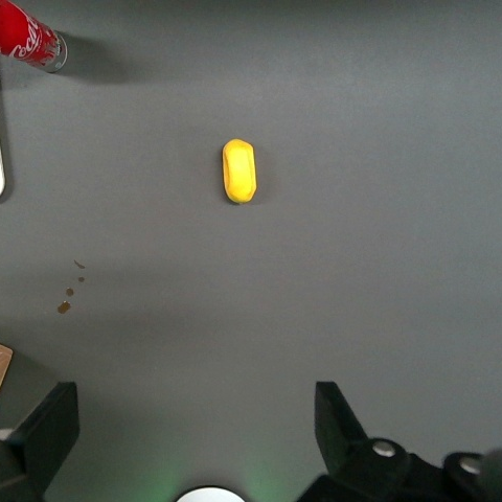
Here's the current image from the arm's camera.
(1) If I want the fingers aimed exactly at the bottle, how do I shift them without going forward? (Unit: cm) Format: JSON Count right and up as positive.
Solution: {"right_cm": -19.6, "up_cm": 23.8}
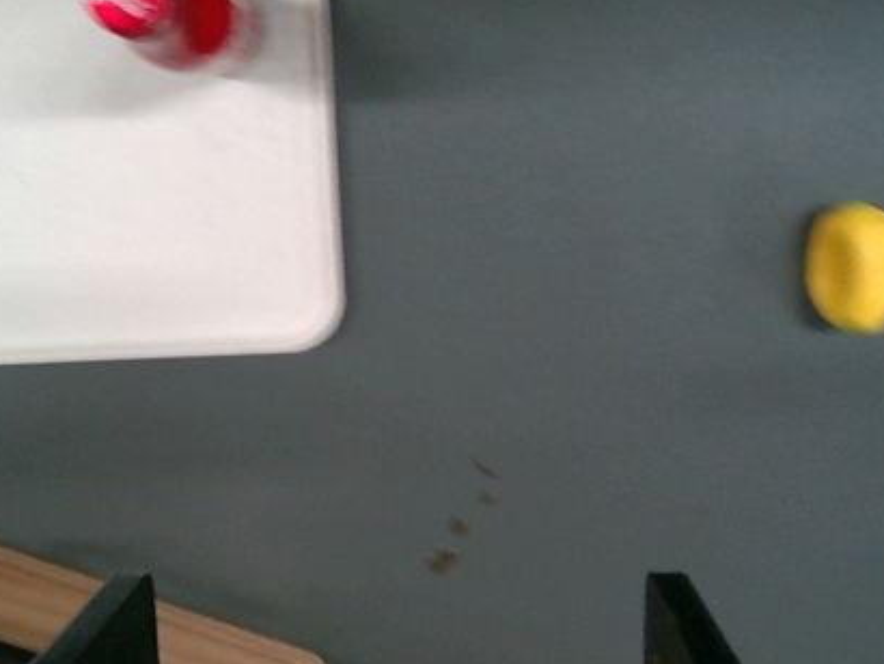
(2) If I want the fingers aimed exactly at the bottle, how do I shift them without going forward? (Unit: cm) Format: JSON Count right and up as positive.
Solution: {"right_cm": -9.4, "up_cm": 14.5}
